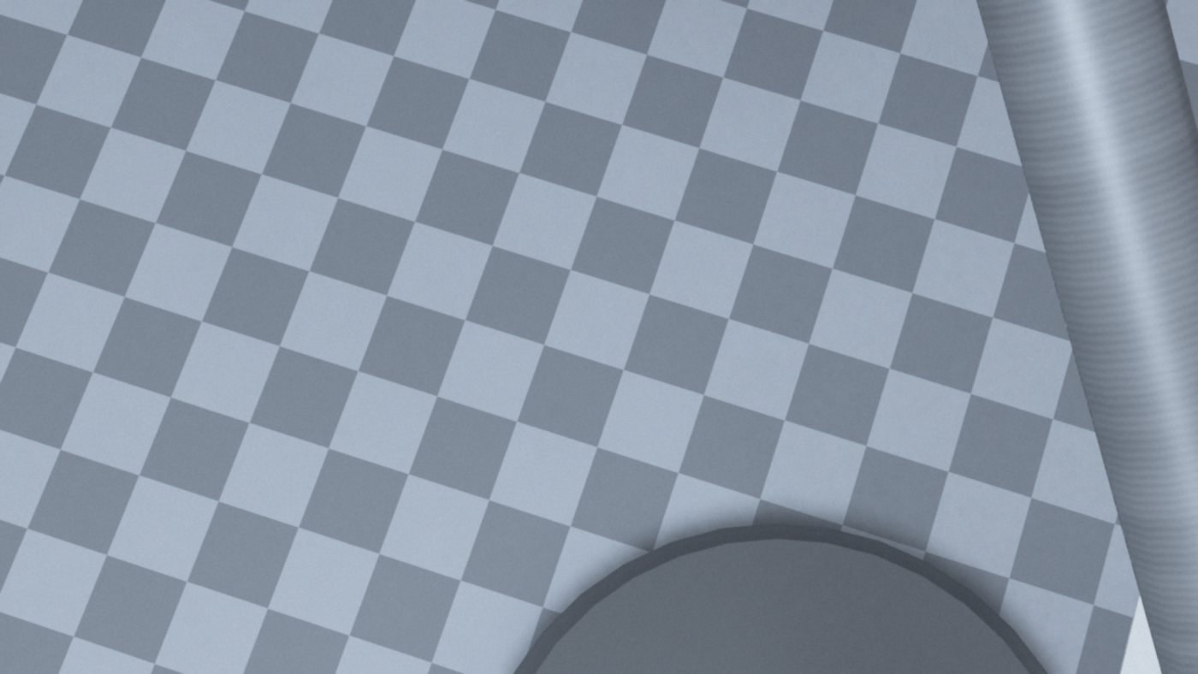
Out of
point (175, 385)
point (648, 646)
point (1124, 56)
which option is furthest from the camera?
point (175, 385)

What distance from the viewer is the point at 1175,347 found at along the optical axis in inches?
5.59

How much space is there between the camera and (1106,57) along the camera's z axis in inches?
5.41

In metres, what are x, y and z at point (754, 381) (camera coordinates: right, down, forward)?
(0.040, 0.011, 0.549)

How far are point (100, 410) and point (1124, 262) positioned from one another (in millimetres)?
439

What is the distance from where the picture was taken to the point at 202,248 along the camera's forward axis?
561mm

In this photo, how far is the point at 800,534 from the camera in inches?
20.40

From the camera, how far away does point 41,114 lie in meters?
0.573

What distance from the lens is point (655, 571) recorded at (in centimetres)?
51.3

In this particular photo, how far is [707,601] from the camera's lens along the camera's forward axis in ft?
1.677

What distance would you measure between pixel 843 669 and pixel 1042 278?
123 millimetres

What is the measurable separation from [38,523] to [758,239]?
0.660ft

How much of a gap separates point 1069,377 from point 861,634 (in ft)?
0.309

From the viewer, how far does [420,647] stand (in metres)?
0.528

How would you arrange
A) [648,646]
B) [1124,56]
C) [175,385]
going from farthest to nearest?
1. [175,385]
2. [648,646]
3. [1124,56]

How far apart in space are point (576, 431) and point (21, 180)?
165 mm

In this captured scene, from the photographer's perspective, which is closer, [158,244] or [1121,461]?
[1121,461]

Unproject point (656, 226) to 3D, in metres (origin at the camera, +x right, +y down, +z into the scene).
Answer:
(0.015, -0.030, 0.562)

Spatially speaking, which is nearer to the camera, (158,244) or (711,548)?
(711,548)

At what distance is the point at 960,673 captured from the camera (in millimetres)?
505

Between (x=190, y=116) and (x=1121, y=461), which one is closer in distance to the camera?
(x=1121, y=461)

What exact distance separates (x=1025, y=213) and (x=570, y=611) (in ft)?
0.538

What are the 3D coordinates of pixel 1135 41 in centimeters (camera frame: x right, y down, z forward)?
(3.5, -1.9, 13.8)
